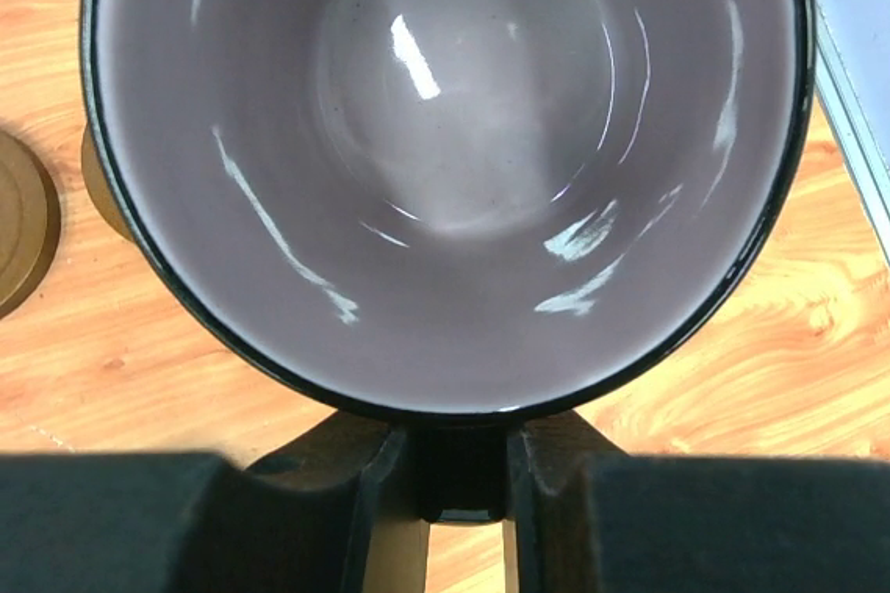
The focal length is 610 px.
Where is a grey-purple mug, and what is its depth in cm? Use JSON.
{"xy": [454, 160], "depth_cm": 12.2}
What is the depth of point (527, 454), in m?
0.078
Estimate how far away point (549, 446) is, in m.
0.082
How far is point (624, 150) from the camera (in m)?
0.108
